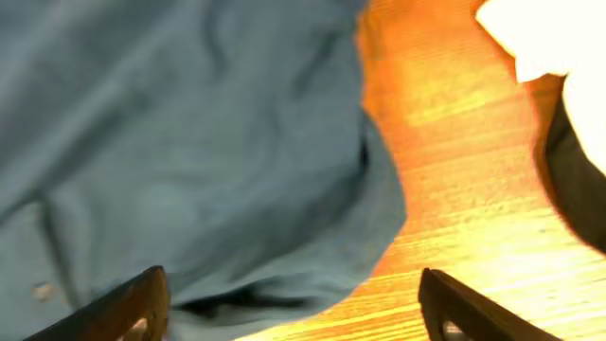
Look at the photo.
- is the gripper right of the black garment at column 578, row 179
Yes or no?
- No.
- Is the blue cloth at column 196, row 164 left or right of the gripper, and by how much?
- 71 mm left.
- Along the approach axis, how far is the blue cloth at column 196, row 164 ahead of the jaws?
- Roughly 117 mm.
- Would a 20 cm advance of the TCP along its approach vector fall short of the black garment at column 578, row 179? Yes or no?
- No.
